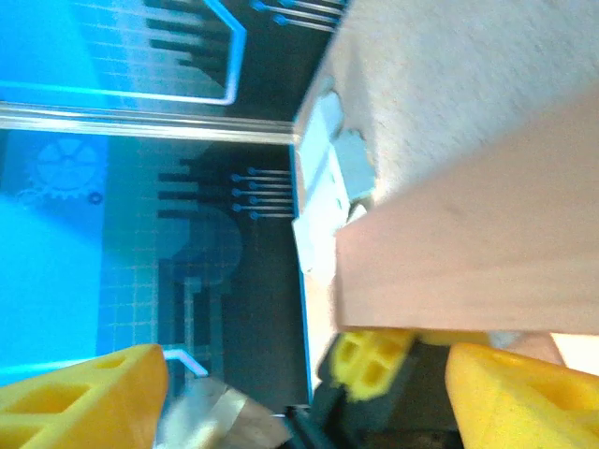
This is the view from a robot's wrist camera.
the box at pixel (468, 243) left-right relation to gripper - right
